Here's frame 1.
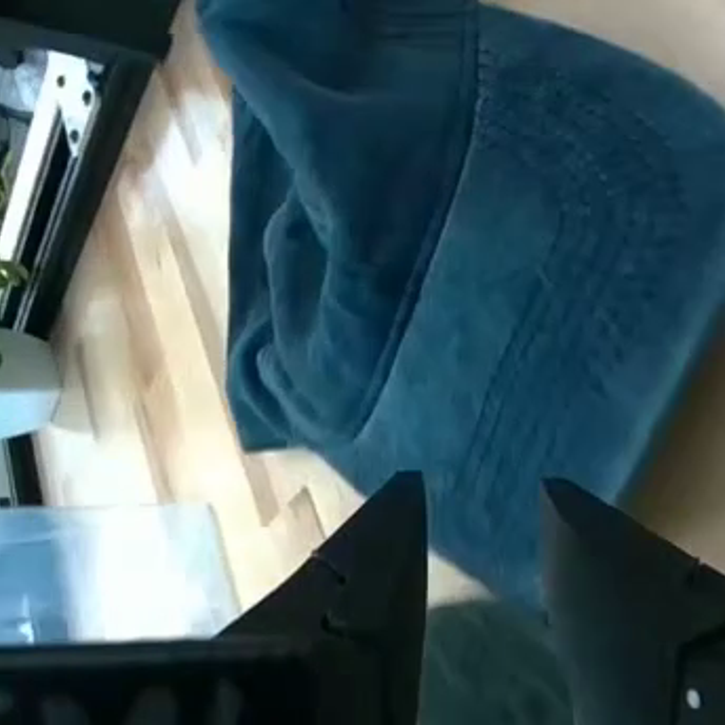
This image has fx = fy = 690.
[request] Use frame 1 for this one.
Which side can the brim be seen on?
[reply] right
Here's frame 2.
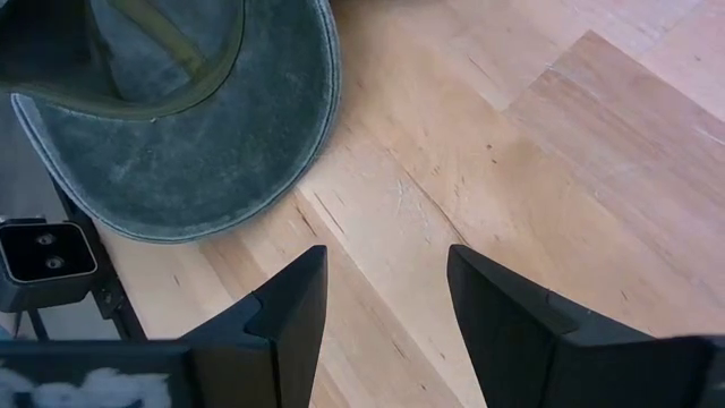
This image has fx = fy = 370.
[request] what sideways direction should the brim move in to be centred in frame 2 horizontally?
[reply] right
